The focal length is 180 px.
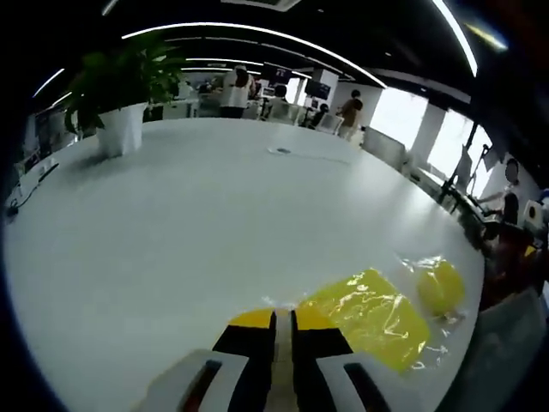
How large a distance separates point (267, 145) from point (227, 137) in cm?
12.7

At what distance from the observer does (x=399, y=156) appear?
128.7 cm

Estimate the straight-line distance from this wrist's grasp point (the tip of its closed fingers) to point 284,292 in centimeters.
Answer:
3.0

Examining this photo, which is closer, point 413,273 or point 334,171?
point 413,273

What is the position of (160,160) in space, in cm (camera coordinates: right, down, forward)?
(-25.4, -13.1, 29.4)

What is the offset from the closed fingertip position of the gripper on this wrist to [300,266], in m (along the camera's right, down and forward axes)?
(0.019, -0.008, 0.055)

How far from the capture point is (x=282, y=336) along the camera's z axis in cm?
11.3

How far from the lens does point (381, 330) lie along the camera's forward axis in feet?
0.383

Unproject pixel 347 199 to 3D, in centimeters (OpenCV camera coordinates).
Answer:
(12.1, -4.7, 33.0)

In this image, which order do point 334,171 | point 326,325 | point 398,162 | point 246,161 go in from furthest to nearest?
point 398,162 > point 334,171 > point 246,161 > point 326,325

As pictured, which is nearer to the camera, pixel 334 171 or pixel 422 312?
pixel 422 312

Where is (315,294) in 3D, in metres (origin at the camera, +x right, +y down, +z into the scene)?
(0.027, 0.061, 0.148)

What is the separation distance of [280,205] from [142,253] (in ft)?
0.620

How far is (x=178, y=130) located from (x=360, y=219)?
639 millimetres

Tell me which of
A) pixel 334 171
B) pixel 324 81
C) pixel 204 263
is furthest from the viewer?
pixel 324 81

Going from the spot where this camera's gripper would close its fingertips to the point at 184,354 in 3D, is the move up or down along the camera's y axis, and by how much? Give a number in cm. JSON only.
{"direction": "down", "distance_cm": 4.0}

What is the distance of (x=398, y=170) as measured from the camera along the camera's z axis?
131.6 centimetres

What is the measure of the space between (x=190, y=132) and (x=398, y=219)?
0.646 metres

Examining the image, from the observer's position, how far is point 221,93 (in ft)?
6.320

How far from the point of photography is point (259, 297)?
0.143 meters

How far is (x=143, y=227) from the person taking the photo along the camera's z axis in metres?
0.162

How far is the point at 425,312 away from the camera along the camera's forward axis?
15.5 centimetres

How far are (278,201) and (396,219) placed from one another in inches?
9.88

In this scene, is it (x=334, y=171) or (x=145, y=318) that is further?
(x=334, y=171)

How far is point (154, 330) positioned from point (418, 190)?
0.916 meters

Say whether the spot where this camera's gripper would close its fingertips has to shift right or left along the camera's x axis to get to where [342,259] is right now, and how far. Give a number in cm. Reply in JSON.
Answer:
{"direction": "right", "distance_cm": 7.0}

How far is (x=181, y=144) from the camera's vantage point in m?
0.385
